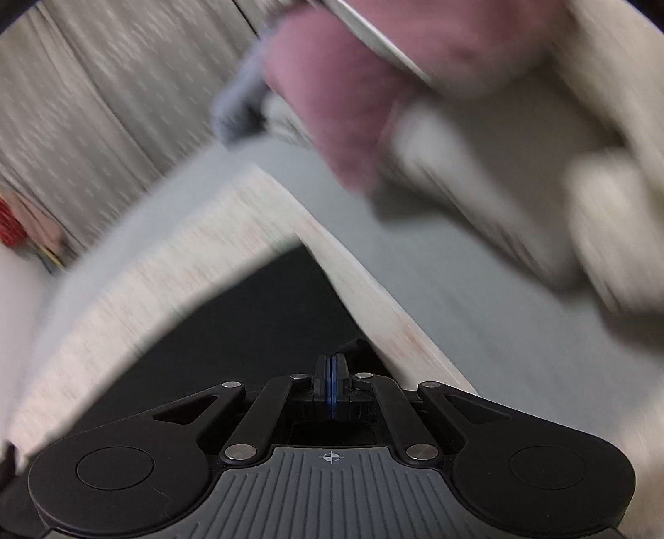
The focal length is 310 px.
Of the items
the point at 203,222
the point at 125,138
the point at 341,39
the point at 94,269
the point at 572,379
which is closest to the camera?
the point at 572,379

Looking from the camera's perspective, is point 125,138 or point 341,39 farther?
point 125,138

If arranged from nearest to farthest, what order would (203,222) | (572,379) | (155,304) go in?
(572,379) → (155,304) → (203,222)

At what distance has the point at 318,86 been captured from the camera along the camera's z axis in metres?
0.225

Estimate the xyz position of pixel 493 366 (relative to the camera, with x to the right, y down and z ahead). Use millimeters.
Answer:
(94, 47, 164)

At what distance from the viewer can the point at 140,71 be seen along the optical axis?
1.384 metres

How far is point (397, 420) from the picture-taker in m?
0.069

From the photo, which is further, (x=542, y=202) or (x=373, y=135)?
(x=373, y=135)

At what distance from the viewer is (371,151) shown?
235 millimetres

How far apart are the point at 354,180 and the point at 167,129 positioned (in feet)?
7.031

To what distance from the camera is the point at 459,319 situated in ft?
0.639

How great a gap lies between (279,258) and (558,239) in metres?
0.266

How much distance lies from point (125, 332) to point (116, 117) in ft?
6.623

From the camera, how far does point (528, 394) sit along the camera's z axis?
0.144 meters

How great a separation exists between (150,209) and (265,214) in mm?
708

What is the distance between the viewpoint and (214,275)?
37.5cm

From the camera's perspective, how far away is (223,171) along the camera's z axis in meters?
0.675

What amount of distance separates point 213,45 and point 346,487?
232.7cm

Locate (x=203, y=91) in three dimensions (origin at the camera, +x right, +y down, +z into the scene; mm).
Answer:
(-894, -1335, 1679)

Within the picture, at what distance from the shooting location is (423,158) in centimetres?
18.7

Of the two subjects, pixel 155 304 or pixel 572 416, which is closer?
pixel 572 416

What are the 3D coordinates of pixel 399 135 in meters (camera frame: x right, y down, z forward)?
(0.049, -0.115, 0.213)

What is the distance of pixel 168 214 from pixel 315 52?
0.629m
